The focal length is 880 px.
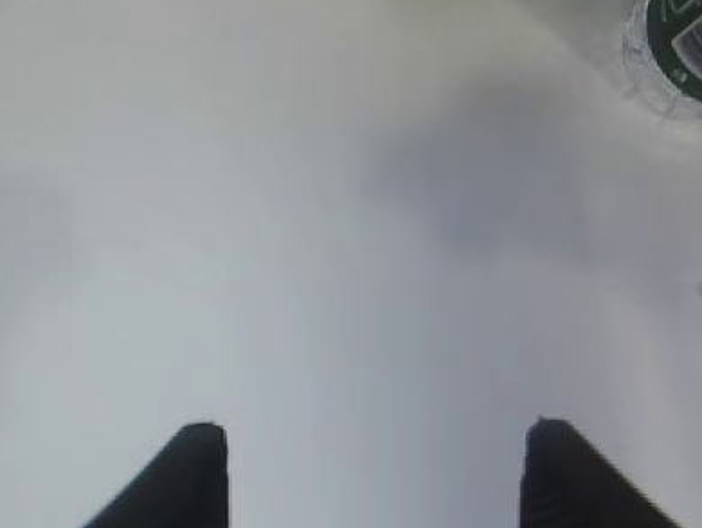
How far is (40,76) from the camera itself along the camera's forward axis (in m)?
0.329

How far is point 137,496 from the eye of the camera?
0.318 feet

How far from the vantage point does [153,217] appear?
325mm

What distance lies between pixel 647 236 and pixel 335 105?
0.423 ft

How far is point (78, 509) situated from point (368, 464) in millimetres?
101

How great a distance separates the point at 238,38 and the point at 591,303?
167mm

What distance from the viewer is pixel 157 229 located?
324mm

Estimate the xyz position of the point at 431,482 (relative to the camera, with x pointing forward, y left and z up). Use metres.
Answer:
(0.319, -0.029, -0.078)

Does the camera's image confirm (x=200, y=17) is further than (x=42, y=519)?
Yes

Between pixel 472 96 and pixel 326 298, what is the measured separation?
0.096m

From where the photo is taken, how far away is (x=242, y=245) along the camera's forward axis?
1.069ft

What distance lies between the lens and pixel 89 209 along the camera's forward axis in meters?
0.324

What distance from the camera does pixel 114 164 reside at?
327mm

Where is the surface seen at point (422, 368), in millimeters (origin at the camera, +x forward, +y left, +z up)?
(324, -26, -38)

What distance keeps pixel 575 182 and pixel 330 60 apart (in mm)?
105

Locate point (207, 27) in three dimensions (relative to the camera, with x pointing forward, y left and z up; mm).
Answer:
(337, 54, 90)

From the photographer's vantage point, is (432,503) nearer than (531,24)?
Yes

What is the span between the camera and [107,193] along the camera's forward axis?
32.5cm

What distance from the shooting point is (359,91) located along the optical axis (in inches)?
13.28

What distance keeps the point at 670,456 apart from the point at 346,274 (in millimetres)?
136
